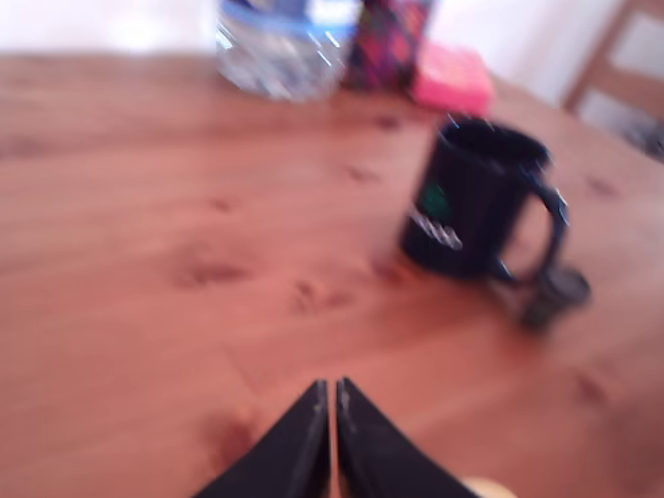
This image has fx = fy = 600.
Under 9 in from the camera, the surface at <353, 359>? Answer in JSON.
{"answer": false}
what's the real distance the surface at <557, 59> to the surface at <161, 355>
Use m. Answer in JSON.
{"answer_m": 0.965}
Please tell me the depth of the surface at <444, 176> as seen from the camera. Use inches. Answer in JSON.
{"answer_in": 16.6}
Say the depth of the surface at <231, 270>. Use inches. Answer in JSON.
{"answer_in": 15.9}
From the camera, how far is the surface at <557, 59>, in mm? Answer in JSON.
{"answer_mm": 1074}
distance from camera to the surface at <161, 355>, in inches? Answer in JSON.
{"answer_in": 13.0}
